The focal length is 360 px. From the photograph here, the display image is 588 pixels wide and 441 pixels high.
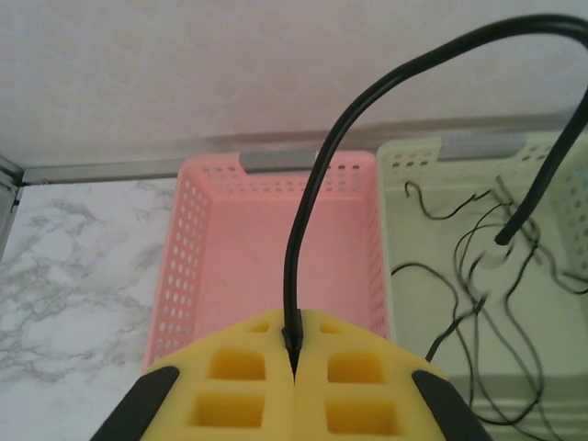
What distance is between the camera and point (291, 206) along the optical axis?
433mm

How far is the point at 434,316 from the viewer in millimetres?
368

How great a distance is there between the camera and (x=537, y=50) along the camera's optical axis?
311mm

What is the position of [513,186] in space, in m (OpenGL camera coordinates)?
(0.248, 0.037, -0.400)

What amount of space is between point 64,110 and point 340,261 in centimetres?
35.7

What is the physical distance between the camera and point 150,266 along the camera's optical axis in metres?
0.434

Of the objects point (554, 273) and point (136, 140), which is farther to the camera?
point (136, 140)

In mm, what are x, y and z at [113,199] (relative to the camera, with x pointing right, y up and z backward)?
(-239, 27, -477)

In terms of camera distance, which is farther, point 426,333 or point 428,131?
point 428,131

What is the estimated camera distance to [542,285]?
36.5 cm

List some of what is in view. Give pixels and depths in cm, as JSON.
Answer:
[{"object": "pink basket", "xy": [266, 266], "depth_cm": 41.1}]

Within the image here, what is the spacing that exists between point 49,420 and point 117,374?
3.29 inches

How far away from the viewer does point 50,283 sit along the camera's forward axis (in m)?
0.443

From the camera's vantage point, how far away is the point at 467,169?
0.384 meters

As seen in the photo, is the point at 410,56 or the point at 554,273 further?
the point at 554,273

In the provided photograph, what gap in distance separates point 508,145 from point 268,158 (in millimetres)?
240

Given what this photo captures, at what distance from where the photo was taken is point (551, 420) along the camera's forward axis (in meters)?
0.326

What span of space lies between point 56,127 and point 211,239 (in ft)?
0.776
